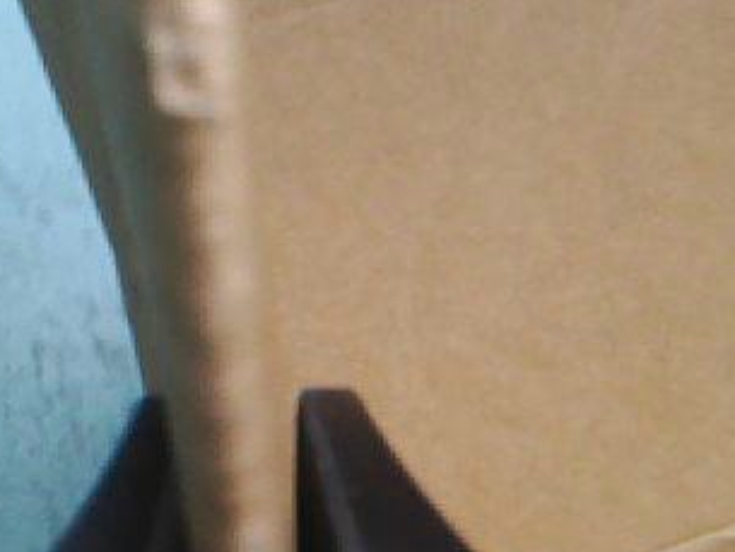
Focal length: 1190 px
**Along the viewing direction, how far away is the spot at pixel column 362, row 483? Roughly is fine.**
About 0.10 meters.

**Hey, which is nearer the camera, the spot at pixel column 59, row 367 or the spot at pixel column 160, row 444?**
The spot at pixel column 160, row 444.

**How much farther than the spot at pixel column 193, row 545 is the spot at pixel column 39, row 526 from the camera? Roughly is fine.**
About 0.26 meters.

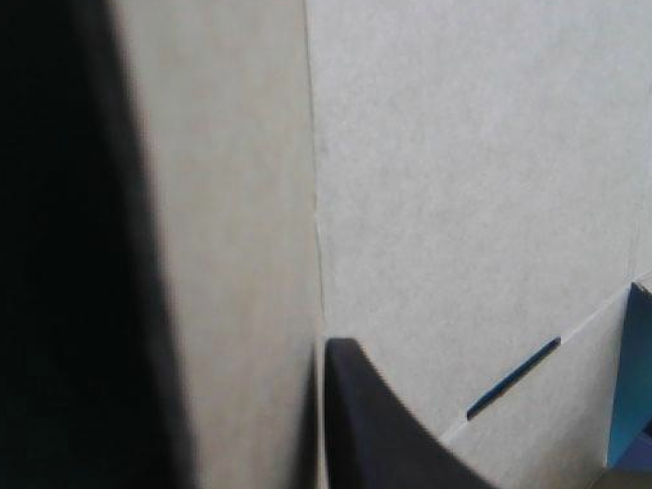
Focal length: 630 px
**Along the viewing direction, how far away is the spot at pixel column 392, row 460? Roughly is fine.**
About 0.08 meters.

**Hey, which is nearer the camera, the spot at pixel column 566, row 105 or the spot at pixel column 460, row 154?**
The spot at pixel column 460, row 154.

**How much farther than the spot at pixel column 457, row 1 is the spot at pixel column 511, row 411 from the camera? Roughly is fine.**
About 0.08 meters.

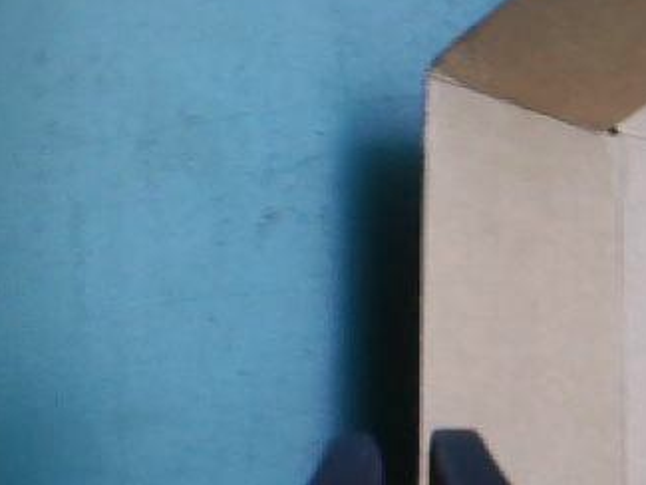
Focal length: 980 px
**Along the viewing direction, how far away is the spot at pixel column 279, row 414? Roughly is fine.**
About 0.30 meters.

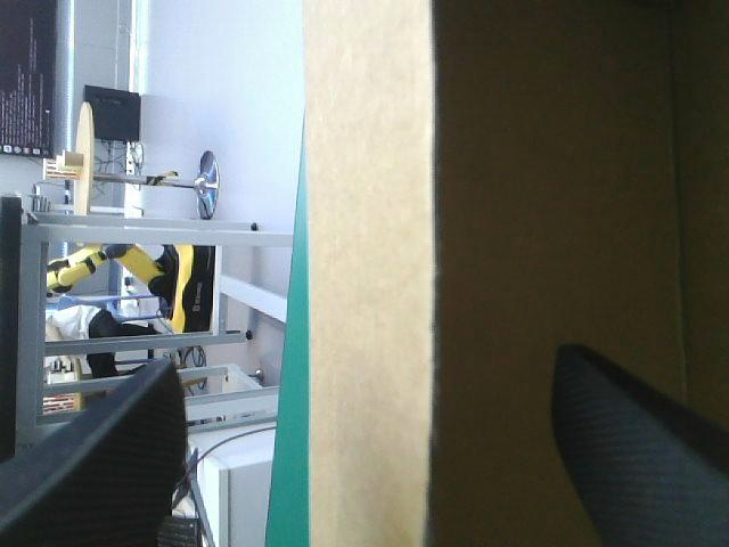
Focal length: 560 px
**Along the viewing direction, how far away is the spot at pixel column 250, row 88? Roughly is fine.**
About 2.78 meters.

